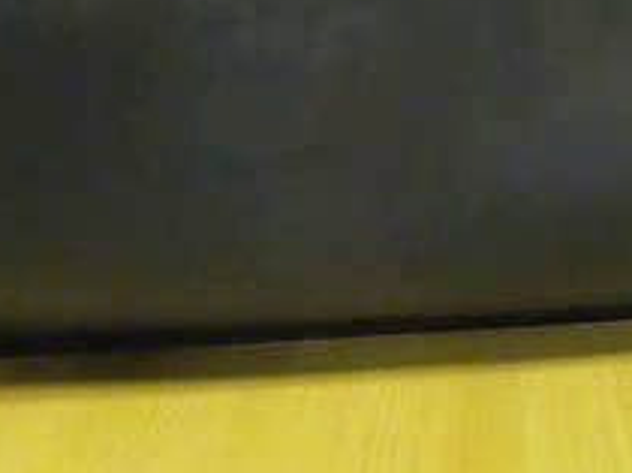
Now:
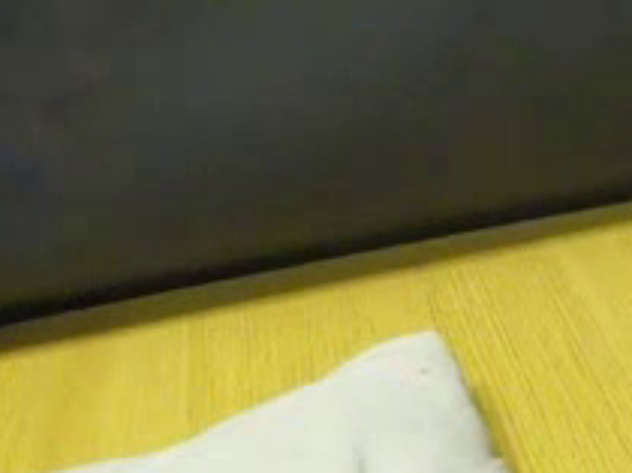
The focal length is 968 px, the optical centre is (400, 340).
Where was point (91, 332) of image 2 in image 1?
[501, 364]
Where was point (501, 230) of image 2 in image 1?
out of view
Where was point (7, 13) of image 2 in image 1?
out of view
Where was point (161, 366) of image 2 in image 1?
[601, 418]
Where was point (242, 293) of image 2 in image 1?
out of view
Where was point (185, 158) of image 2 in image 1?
out of view
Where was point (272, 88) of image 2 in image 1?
out of view
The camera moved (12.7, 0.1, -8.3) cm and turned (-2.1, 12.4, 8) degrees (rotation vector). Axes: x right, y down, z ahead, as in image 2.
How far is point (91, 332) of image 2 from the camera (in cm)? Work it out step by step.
Same point in image 1: (501, 364)
Lens distortion: too large to triangulate
Estimated depth ≈ 53.9 cm
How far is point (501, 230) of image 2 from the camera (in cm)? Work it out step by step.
Same point in image 1: out of view, so can't triangulate
Estimated depth ≈ 58.8 cm
